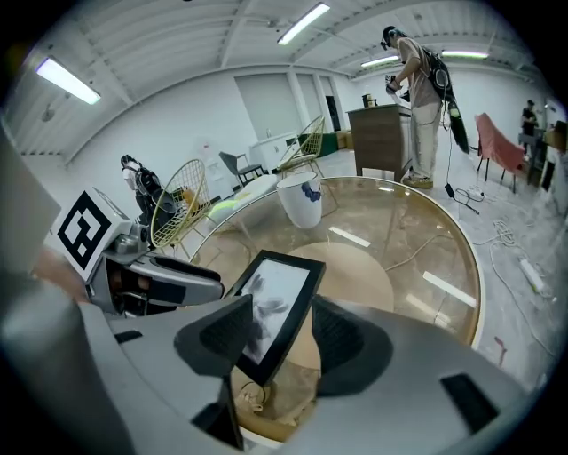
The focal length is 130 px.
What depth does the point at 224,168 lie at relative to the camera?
2.35m

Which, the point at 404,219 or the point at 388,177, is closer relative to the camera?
the point at 404,219

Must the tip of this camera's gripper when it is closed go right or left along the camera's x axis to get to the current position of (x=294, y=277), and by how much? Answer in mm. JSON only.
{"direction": "right", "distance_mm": 21}

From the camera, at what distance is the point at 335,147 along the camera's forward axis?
3.20m

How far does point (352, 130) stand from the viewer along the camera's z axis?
969 millimetres

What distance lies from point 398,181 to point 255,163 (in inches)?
108.26

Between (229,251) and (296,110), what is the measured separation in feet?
13.91

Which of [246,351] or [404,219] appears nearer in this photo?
[246,351]

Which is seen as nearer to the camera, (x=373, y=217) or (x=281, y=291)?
(x=281, y=291)

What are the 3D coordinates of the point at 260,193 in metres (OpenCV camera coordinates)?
(-0.175, -0.302, 1.015)

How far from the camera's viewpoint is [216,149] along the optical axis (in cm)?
222.7

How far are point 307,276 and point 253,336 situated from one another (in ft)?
0.30

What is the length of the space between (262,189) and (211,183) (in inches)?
73.71

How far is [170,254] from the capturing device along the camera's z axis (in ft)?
4.67

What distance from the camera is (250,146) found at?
257.4 centimetres

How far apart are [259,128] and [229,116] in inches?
29.27

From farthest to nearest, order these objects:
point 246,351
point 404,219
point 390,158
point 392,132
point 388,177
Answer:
point 388,177 > point 390,158 > point 392,132 > point 404,219 > point 246,351

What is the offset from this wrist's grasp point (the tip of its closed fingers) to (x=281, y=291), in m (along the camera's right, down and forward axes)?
(0.006, 0.019, 0.048)

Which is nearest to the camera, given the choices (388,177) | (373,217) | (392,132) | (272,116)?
(373,217)

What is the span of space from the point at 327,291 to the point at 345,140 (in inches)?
166.17

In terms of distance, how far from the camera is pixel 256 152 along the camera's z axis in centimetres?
254.9

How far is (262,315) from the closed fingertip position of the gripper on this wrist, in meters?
0.05

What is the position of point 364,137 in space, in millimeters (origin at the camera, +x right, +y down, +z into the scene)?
(719, -837, 933)

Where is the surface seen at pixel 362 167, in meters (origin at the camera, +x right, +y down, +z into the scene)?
(0.781, -0.633, 1.129)

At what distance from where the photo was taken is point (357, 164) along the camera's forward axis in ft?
3.80

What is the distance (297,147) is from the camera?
276.5 centimetres

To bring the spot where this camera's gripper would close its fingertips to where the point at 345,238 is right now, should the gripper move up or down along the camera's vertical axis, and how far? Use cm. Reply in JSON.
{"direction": "up", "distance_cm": 3.1}
